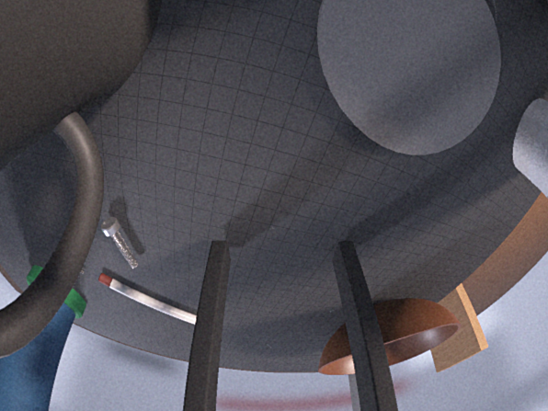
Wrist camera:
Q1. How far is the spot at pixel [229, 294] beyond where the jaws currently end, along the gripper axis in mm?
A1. 5 mm

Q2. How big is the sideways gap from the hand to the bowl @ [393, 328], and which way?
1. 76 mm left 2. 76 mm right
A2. 2

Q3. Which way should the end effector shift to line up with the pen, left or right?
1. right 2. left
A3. 2

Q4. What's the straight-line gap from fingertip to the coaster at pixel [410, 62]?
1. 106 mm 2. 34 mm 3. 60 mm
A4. 1

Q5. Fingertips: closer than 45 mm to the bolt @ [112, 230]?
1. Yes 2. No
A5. 2

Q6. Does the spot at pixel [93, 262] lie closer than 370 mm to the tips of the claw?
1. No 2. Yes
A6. 2

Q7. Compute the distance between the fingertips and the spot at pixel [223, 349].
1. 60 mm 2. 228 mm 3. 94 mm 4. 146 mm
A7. 2

